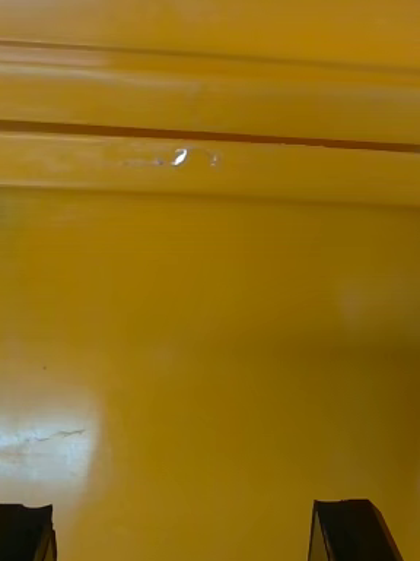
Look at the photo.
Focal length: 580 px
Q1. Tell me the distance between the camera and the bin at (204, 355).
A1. The camera is 9.8in from the bin at (204, 355).

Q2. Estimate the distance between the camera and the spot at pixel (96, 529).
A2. Maybe 11.1in.

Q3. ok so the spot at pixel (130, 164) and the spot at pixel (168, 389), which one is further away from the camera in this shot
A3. I'd go with the spot at pixel (168, 389).

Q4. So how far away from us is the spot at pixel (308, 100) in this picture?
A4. Close to 5.9in.

